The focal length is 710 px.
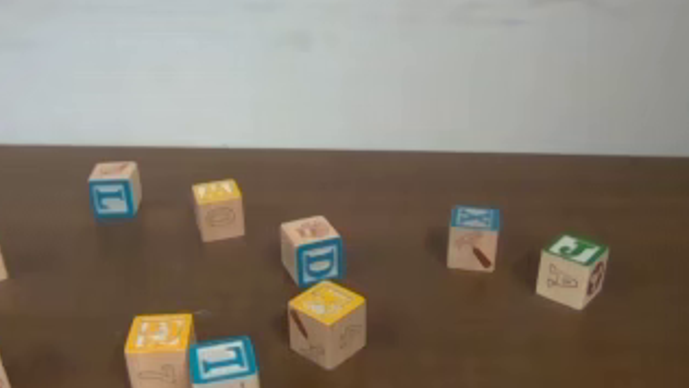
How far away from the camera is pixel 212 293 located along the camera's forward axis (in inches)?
17.12

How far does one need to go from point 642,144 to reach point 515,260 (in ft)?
0.732

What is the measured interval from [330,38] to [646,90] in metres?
0.265

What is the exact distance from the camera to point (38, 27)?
23.77 inches

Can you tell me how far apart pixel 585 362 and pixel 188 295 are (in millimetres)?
234

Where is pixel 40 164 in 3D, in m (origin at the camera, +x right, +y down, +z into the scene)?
(-0.264, -0.025, 0.615)

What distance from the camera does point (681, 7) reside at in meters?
0.558

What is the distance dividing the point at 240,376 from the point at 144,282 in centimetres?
15.2

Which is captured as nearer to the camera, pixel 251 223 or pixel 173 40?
pixel 251 223

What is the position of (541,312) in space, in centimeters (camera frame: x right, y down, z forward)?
(11.6, 7.0, 41.1)

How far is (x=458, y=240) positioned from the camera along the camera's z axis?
452 mm

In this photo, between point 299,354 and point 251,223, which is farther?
point 251,223

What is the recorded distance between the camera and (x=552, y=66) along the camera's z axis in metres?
0.586

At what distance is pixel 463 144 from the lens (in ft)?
2.049

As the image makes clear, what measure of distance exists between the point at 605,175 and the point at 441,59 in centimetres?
16.4

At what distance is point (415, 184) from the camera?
0.569 m

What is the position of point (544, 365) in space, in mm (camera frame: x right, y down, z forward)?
(105, 90, 368)

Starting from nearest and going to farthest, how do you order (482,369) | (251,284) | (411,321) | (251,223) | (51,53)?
(482,369), (411,321), (251,284), (251,223), (51,53)

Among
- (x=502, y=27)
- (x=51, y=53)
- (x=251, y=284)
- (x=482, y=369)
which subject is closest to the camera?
(x=482, y=369)

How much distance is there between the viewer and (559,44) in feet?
1.898

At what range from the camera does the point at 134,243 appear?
49.2 cm

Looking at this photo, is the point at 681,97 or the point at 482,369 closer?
the point at 482,369

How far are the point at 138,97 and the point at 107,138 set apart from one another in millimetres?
53
